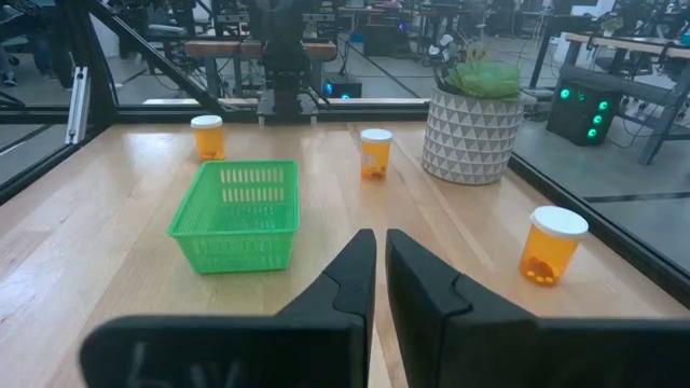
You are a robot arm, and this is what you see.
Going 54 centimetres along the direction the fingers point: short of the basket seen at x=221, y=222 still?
Nope
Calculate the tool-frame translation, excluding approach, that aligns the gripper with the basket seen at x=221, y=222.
Left 15.5 centimetres, then down 12.1 centimetres
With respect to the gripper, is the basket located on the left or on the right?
left
